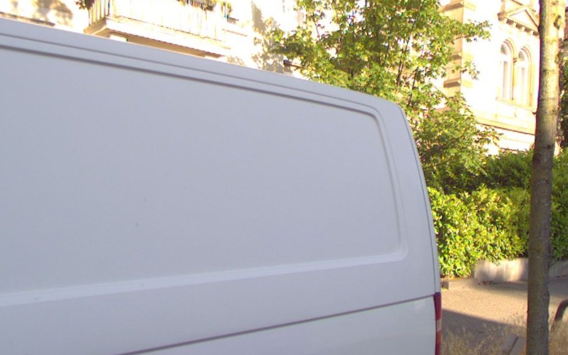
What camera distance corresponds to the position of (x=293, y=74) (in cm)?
200

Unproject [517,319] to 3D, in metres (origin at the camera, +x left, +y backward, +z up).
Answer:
(-3.16, -7.98, -1.84)

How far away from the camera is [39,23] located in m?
1.60

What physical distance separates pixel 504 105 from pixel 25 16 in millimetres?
23246

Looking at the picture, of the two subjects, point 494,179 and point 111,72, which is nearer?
point 111,72

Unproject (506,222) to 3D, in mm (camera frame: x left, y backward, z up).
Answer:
(-4383, -11757, -852)

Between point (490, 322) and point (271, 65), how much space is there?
6497mm

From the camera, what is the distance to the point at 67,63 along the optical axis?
148cm

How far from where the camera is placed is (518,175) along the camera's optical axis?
1375 cm

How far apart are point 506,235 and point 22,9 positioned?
11.7m

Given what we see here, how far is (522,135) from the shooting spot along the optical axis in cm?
2370

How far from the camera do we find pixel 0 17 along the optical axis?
1413 mm

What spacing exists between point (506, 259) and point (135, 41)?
457 inches

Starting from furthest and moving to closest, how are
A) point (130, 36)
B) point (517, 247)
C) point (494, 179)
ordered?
1. point (494, 179)
2. point (517, 247)
3. point (130, 36)

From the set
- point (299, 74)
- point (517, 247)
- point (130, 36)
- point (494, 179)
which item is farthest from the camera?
point (494, 179)

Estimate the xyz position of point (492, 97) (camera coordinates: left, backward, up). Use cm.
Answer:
(-772, -2241, 280)

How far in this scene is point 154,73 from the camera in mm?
1791

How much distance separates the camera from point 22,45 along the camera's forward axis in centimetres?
145

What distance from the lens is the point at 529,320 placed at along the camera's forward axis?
309 inches

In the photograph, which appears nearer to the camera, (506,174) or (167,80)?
(167,80)

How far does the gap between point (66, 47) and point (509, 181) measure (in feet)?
45.5

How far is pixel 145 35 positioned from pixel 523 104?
80.0ft
